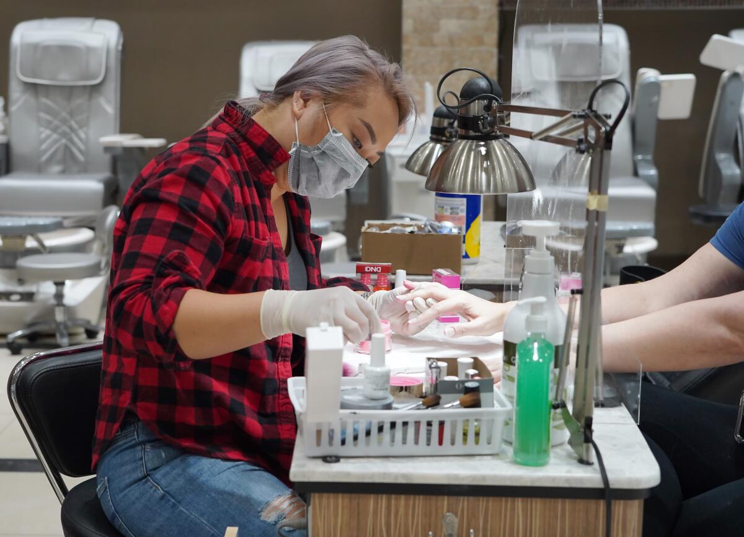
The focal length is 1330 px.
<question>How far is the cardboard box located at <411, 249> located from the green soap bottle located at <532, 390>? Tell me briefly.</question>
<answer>Around 115 centimeters, point to point.</answer>
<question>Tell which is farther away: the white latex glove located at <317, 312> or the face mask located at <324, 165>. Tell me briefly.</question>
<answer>That would be the face mask.</answer>
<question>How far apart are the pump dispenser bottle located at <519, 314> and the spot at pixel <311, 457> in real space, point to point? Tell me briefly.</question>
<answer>Approximately 33 centimeters.</answer>
